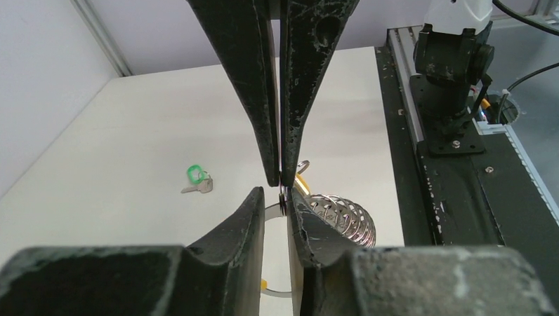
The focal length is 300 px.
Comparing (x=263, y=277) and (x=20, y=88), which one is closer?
(x=263, y=277)

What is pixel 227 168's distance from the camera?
0.495 m

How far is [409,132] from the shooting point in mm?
476

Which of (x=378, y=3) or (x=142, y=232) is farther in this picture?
(x=378, y=3)

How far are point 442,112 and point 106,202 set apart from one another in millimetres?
548

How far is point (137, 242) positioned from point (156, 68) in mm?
591

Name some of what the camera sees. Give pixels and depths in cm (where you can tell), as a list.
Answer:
- green-headed key [198, 181]: 48.2 cm
- wire coil [343, 217]
- black rail [463, 221]: 34.9 cm
- keyring [282, 198]

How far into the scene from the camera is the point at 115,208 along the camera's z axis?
483mm

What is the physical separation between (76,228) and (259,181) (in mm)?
299

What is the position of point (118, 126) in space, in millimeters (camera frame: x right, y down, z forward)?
(-351, -69, 656)

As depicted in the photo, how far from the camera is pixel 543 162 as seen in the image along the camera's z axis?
1.258 feet

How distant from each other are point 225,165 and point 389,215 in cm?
26.6

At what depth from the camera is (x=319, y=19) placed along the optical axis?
86 millimetres

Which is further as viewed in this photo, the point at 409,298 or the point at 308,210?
the point at 308,210

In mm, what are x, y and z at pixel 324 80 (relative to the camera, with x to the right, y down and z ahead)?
(90, -158, 616)

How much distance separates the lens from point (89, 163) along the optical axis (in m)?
0.582

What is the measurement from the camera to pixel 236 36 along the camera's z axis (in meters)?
0.090

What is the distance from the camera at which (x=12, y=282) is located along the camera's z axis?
1.24 inches
